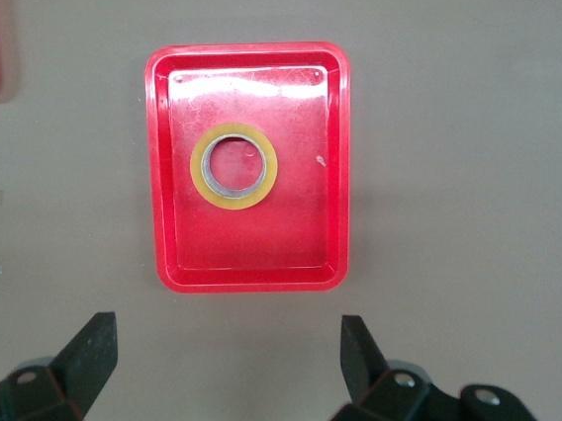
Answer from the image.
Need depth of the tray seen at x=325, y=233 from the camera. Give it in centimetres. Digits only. 54.6
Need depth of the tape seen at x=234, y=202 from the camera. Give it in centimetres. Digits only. 49.1
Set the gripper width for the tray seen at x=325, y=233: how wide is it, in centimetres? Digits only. 26.3
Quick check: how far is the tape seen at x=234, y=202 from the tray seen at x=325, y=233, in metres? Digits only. 0.146
